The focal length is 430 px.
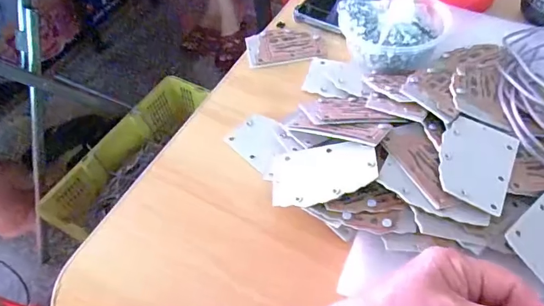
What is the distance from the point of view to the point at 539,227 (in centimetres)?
31.7

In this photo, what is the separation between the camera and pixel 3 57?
1268mm

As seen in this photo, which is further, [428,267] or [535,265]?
[535,265]

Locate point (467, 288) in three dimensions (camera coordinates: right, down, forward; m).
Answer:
(0.114, 0.079, 0.248)

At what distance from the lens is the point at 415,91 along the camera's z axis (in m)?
0.377

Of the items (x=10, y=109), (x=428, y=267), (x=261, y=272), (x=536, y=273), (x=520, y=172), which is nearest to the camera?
(x=428, y=267)

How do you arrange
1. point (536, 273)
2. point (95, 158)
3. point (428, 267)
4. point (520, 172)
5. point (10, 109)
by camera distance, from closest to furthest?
point (428, 267), point (536, 273), point (520, 172), point (95, 158), point (10, 109)

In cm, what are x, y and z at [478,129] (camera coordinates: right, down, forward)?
(17.2, -1.9, 35.6)

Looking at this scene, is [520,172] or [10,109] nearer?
[520,172]

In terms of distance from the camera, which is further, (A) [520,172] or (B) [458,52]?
(B) [458,52]

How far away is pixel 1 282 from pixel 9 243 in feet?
0.340

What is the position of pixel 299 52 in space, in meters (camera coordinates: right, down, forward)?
(0.031, -0.113, 0.482)

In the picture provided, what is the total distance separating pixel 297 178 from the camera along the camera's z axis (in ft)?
1.145

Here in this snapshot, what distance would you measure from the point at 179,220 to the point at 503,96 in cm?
32.5

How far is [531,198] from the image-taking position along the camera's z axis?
1.100 feet

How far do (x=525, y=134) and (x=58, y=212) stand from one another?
96.2 centimetres

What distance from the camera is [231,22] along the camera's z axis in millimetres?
1448

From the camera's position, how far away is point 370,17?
0.432 meters

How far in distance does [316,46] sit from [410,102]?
15.6 cm

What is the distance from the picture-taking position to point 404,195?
1.038 feet

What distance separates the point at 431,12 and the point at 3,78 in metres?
1.209

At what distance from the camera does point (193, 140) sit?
0.426 m

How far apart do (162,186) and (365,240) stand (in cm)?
19.6
